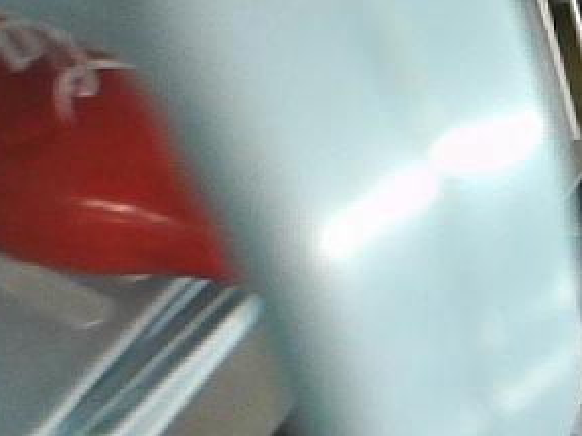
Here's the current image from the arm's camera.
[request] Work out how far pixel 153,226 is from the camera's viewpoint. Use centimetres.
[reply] 20.3 centimetres
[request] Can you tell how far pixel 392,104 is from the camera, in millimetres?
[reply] 55 millimetres
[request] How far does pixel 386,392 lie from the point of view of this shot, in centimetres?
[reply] 5.6 centimetres
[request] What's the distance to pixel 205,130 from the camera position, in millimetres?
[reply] 52 millimetres
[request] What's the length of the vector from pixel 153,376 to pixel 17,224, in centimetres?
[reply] 4.3 centimetres
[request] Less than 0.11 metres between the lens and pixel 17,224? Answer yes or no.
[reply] no
